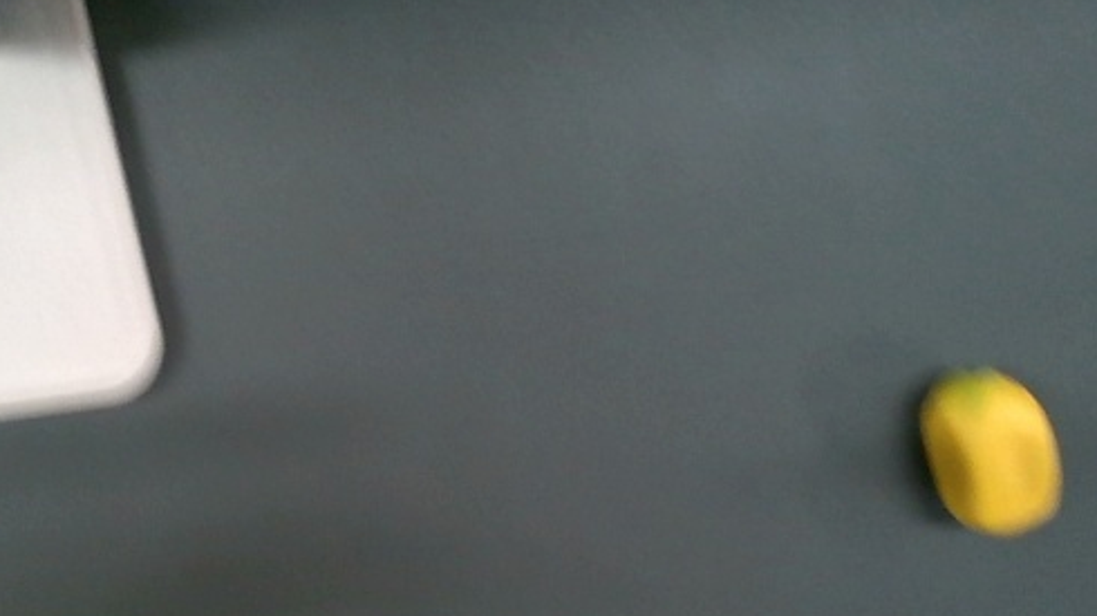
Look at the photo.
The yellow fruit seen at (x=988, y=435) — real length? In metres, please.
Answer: 0.082
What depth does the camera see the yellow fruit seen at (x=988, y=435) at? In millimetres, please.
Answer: 396
